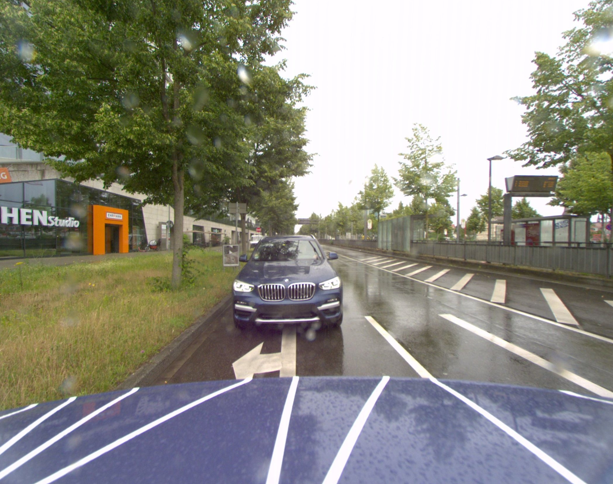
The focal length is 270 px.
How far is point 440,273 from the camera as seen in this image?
12.4 meters

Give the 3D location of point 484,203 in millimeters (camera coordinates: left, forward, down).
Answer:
(-17455, 27195, -3809)

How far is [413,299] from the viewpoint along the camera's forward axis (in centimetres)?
728

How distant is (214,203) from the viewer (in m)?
16.3

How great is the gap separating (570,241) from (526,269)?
16.2 meters

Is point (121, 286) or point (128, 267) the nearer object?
point (121, 286)

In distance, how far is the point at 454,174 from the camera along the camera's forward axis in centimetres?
1615

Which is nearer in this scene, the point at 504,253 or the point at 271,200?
the point at 504,253

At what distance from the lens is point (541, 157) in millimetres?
9069

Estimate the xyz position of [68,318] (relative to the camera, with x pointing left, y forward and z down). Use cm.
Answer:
(416, 448, 133)

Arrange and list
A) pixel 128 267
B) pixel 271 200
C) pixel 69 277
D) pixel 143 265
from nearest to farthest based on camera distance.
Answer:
1. pixel 69 277
2. pixel 128 267
3. pixel 143 265
4. pixel 271 200

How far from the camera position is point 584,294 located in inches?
282

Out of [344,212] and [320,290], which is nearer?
[320,290]

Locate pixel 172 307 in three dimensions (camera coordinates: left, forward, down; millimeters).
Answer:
(2830, 5479, 1366)

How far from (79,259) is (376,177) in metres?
24.8

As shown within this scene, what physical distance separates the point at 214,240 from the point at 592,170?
4799 cm

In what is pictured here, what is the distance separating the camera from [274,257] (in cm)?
657

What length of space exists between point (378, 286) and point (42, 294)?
373 inches

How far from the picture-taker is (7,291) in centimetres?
660

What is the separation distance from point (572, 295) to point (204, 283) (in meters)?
10.5

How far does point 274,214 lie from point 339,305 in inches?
1214

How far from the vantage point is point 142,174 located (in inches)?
272

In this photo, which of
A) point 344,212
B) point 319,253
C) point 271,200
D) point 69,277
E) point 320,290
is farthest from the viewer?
point 344,212
